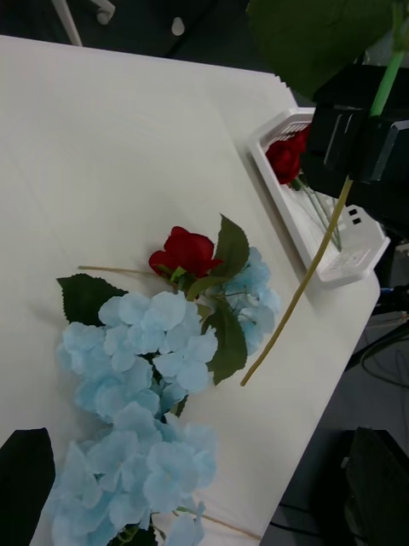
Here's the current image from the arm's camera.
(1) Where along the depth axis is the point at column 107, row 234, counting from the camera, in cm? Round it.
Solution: About 41 centimeters
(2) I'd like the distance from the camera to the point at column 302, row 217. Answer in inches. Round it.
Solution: About 31 inches
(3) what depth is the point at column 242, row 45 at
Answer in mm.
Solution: About 2533 millimeters
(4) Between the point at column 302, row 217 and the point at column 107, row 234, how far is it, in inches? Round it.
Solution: About 20 inches
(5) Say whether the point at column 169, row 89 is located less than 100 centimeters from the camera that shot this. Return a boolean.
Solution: True
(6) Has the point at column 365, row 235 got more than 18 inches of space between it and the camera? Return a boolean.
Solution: True
